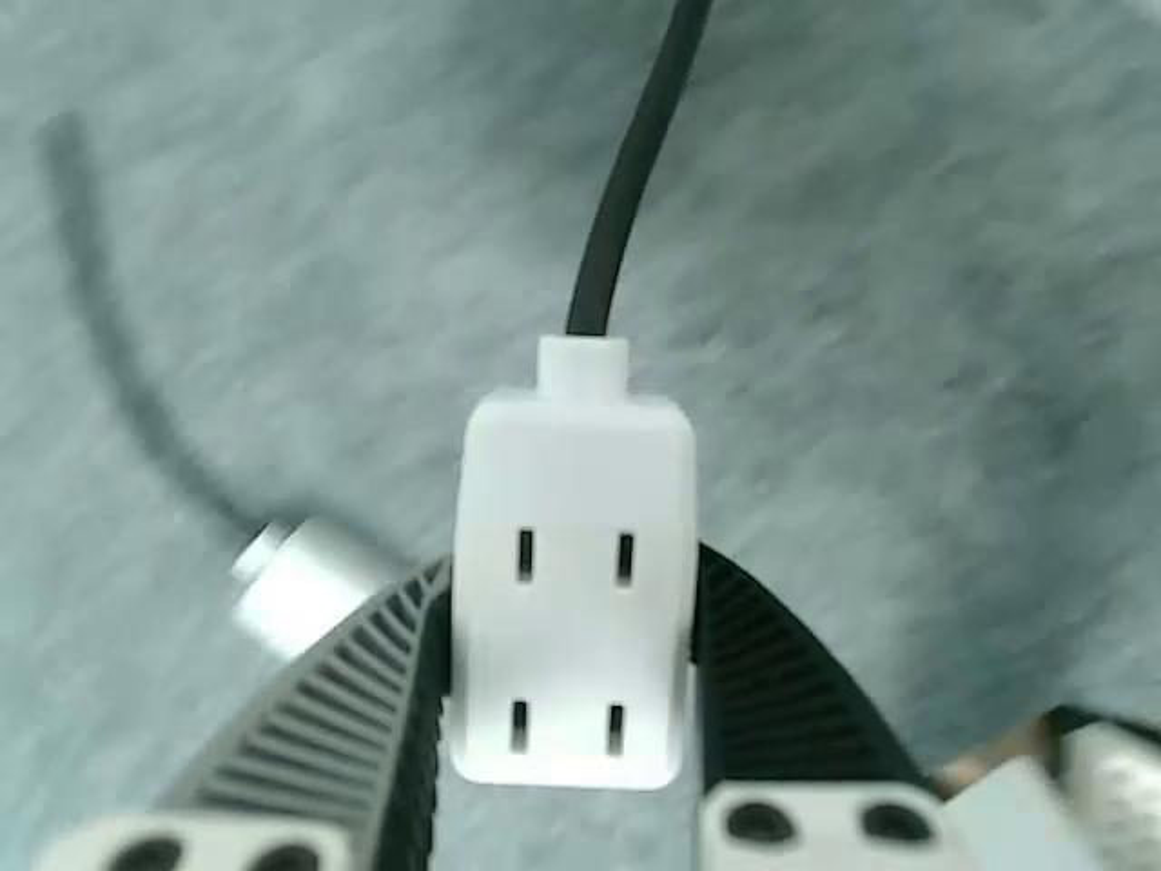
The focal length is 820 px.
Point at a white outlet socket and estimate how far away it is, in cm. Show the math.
Position in the image: (572, 463)
Opposite edges: (567, 785), (582, 338)
Size in the image = √((582 - 567)² + (785 - 338)²) = 447 px
Actual size ≈ 6.1 cm
Depth = focal length · actual size / size in the image = 820 · 6.1 / 447 = 11.2 cm
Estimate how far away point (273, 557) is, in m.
0.236
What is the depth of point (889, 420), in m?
0.217
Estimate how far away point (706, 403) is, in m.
0.221
